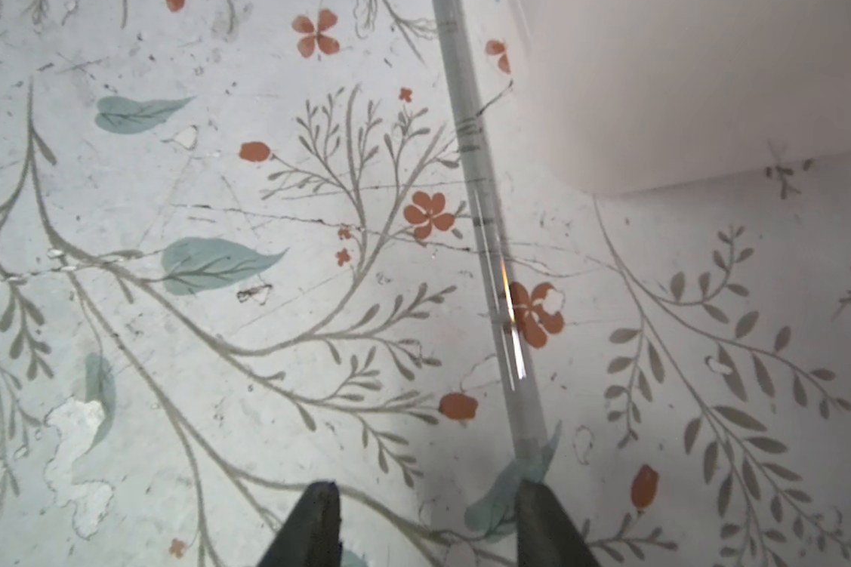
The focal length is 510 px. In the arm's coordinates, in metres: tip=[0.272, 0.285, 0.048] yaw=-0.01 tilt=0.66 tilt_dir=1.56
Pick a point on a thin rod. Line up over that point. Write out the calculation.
Thin rod: at (481, 192)
Spot straight below the gripper: (423, 468)
Error right in the picture ~ 0.016 m
Error up in the picture ~ 0.066 m
Picture right, in the arm's axes = (cos(yaw), sin(yaw)) = (cos(-0.01), sin(-0.01)) = (1.000, -0.010)
Picture up, in the arm's axes = (-sin(yaw), cos(yaw)) = (0.010, 1.000)
Move = error right * picture right + error up * picture up = 0.016 * (1.000, -0.010) + 0.066 * (0.010, 1.000) = (0.017, 0.066) m
Goal = tip + move = (0.272, 0.285) + (0.017, 0.066) = (0.289, 0.351) m
Distance to move = sqrt(0.017**2 + 0.066**2) = 0.068 m
Lined up before the move (within 0.02 m)? 0.068 >= 0.02, so no
